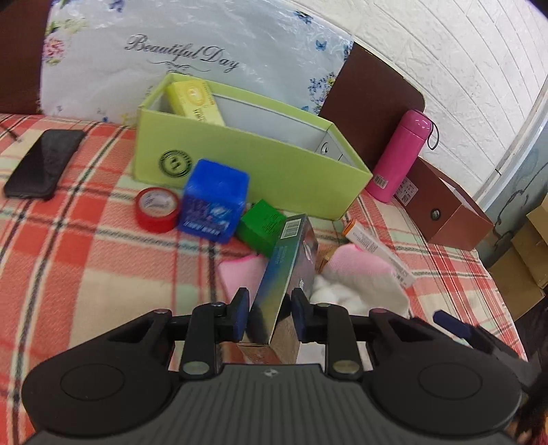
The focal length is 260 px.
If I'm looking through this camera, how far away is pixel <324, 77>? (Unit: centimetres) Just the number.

35.0

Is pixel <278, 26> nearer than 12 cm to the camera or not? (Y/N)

N

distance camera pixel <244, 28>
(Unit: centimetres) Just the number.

27.5

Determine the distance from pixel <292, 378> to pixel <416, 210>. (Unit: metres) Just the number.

0.529

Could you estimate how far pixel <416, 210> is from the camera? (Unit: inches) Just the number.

18.9

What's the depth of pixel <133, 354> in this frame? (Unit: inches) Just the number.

2.4

